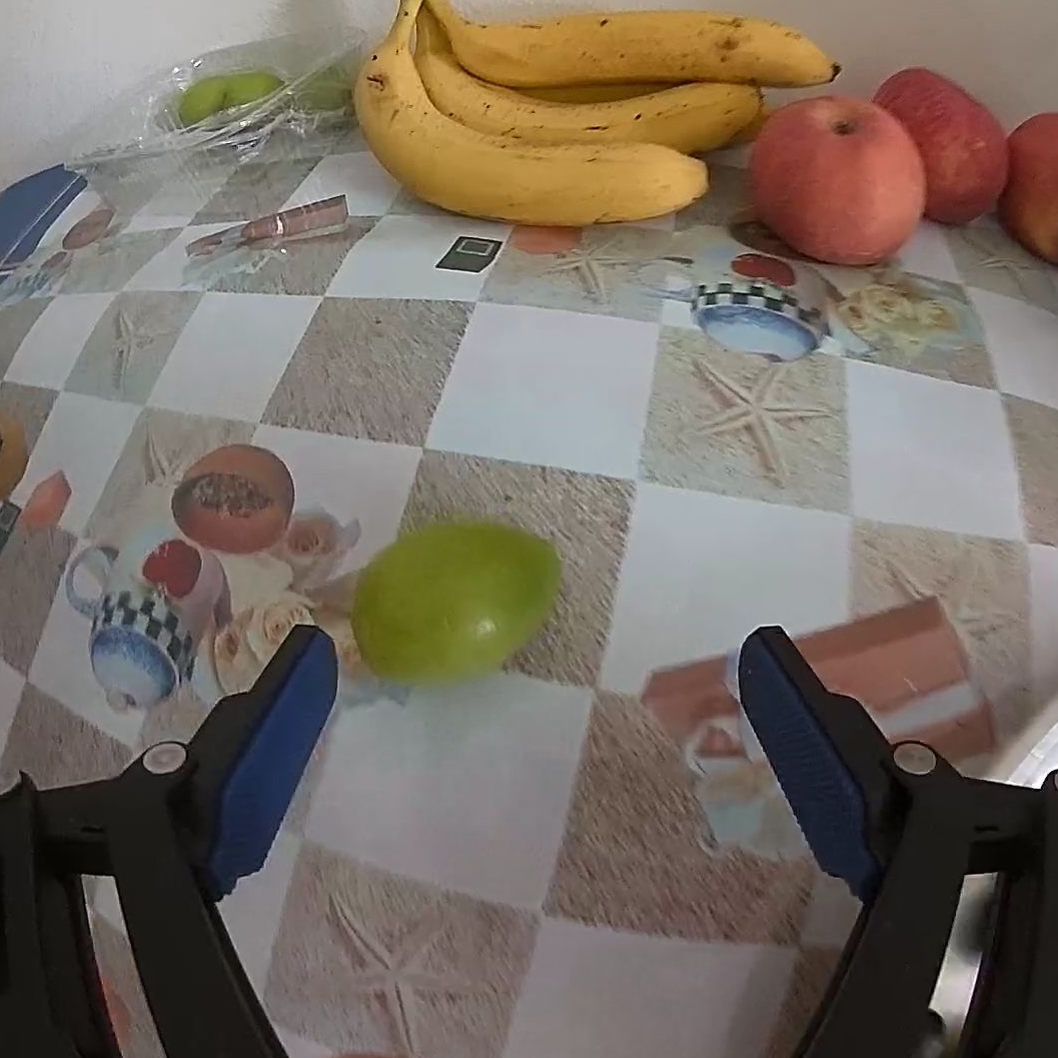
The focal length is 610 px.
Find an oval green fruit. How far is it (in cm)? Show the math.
Position in the image: (460, 594)
Opposite edges: (354, 603), (554, 603)
Apparent size = 554 - 354 = 200 px
Actual size ~ 4.8 cm
Distance from the camera = focal length * actual size / apparent size = 610 * 4.8 / 200 = 14.6 cm
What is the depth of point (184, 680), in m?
0.16
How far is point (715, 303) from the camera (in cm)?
20.9
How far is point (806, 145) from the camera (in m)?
0.19
